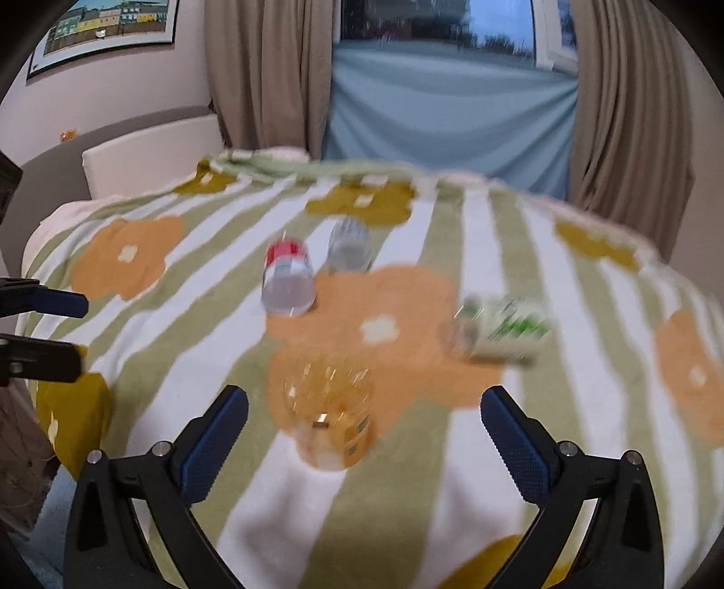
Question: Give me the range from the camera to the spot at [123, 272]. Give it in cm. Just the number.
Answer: 34.2

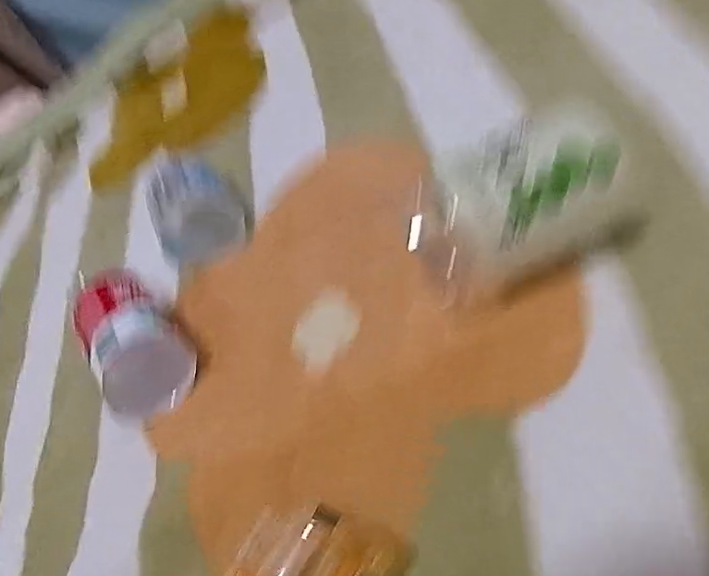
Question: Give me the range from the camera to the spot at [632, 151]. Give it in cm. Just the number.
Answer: 23.9

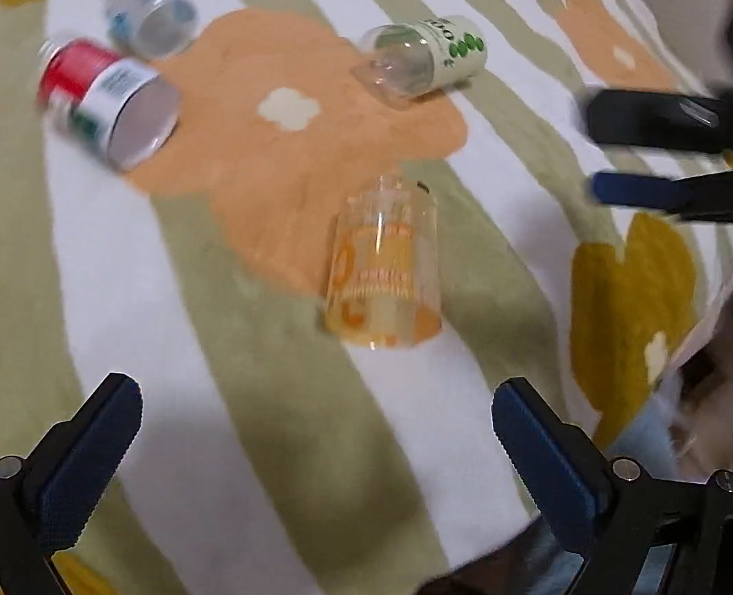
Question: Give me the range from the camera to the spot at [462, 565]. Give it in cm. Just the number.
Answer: 20.1

